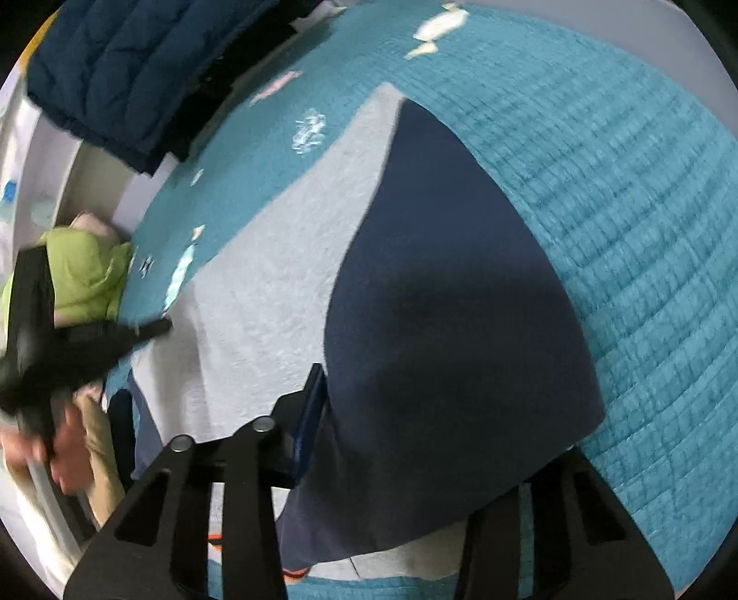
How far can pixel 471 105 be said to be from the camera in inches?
6.14

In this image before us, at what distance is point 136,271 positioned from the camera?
1.922ft

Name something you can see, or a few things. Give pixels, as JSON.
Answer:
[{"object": "teal quilt", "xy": [623, 185]}, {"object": "navy sleeve", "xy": [452, 314]}]

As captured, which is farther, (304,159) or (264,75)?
(264,75)

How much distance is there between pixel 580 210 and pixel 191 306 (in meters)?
0.330

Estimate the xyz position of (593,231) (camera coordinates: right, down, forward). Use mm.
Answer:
(103, -32, 98)

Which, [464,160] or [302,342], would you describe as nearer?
[464,160]

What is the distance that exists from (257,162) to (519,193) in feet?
1.038

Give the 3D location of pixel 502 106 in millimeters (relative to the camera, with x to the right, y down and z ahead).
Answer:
(88, -128, 141)

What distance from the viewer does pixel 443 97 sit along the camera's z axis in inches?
6.80

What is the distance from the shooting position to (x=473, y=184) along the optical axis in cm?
13.1

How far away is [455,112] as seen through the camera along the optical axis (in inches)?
6.35

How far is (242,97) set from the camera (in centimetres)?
55.3

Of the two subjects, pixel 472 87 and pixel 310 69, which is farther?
pixel 310 69

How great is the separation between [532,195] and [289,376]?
17.0 cm

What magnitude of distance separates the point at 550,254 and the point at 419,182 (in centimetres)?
8.0

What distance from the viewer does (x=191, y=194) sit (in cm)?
46.1

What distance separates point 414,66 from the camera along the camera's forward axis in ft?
0.685
